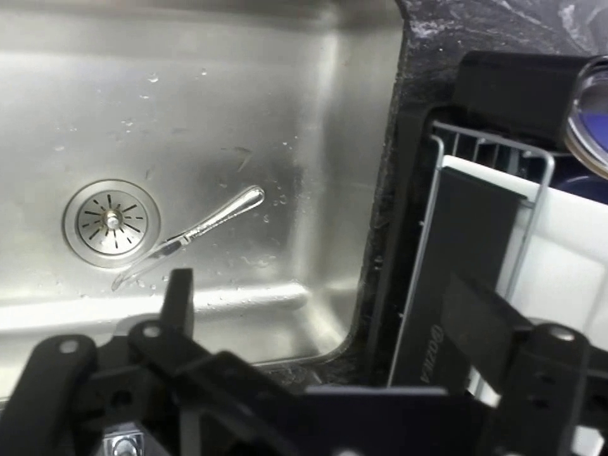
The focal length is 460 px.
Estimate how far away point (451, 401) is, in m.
0.094
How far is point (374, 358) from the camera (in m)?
0.509
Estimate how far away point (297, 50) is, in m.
0.533
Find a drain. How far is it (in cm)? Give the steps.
Pixel: (112, 213)
Endpoints: (73, 249), (148, 195)
Apparent span = √((148 - 73)² + (249 - 195)²) = 92 px
Real span ≈ 11.2 cm
Distance from the camera = focal length × real span / apparent span = 460 × 11.2 / 92 = 56.0 cm
